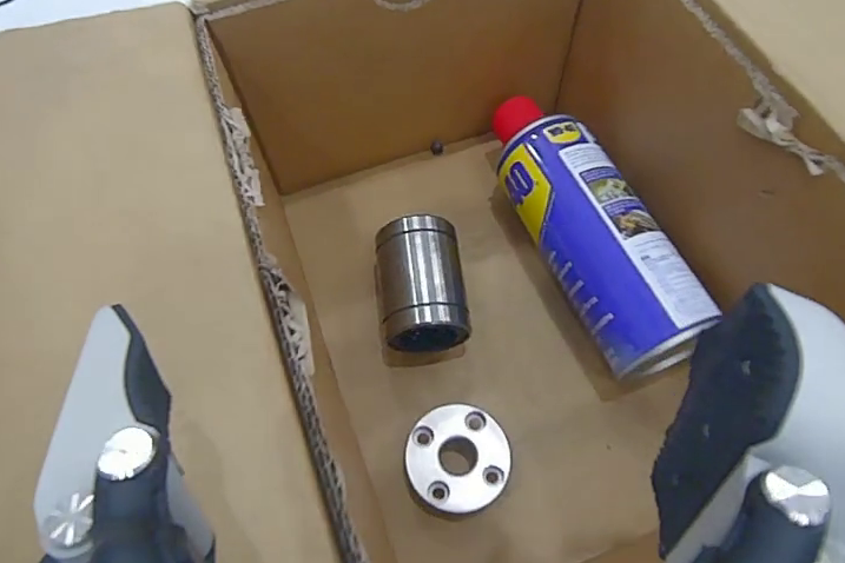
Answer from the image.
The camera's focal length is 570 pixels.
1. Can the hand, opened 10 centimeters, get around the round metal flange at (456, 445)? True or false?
true
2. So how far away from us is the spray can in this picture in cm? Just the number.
28.8
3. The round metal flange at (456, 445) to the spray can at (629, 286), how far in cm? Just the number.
13.0
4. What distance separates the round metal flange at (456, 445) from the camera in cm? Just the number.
32.1
